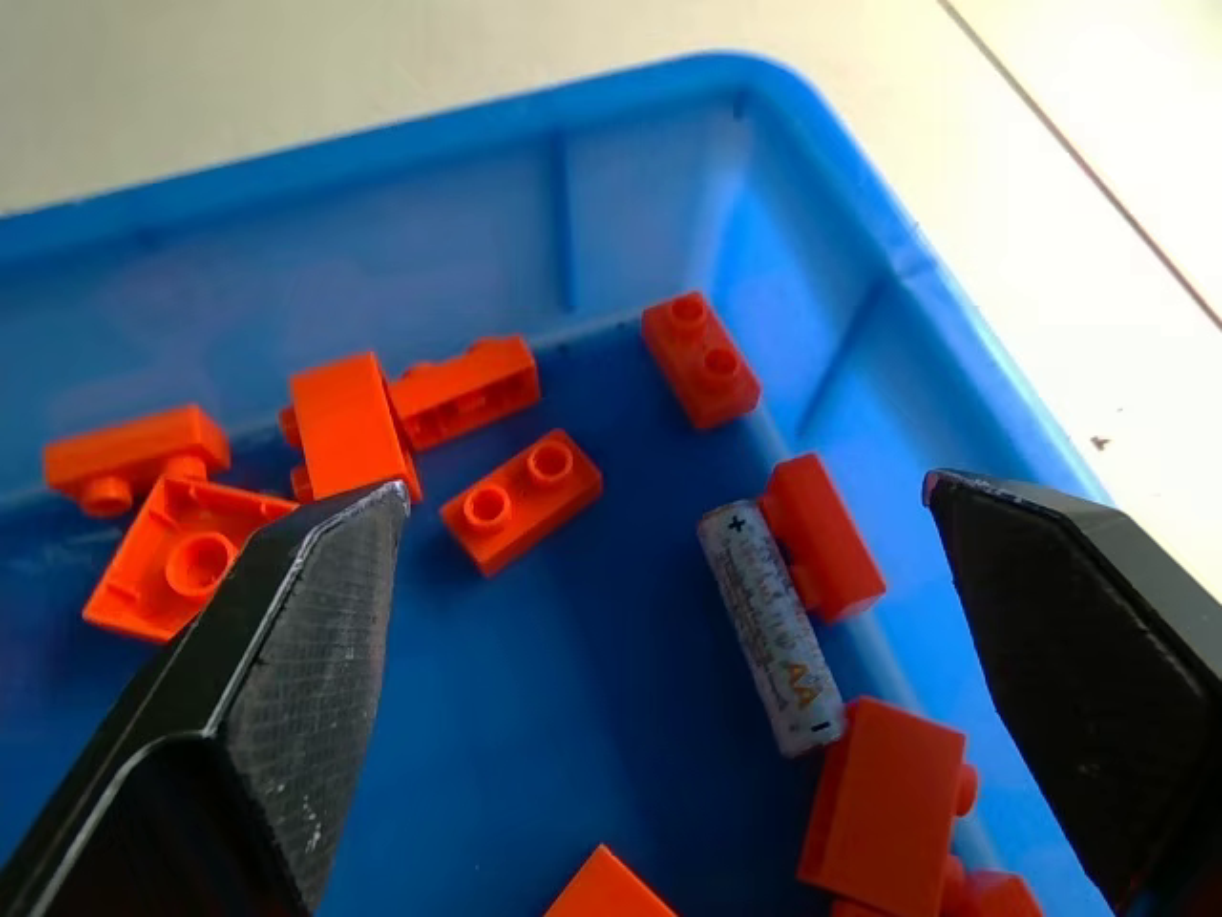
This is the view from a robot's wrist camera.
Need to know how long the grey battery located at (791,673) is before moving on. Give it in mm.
about 45 millimeters
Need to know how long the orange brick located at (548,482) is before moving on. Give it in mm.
about 31 millimeters
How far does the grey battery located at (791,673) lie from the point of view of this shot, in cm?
about 13.2 centimeters
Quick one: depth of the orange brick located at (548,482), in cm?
about 15.0 centimeters
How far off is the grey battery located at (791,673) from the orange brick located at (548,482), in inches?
about 2.3 inches
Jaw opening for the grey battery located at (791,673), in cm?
about 1.3 centimeters
